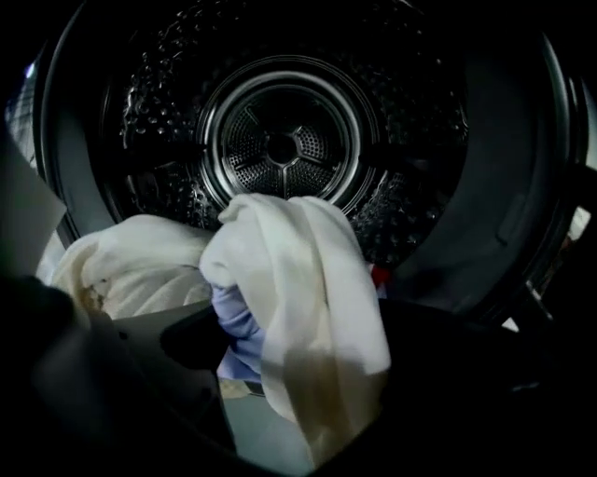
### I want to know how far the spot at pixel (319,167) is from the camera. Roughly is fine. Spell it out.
forty-two centimetres

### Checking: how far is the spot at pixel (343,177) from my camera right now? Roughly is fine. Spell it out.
forty-one centimetres

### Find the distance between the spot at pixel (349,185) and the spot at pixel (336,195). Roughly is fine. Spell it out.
five centimetres

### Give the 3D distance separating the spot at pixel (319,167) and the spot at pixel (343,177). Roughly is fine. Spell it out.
eight centimetres

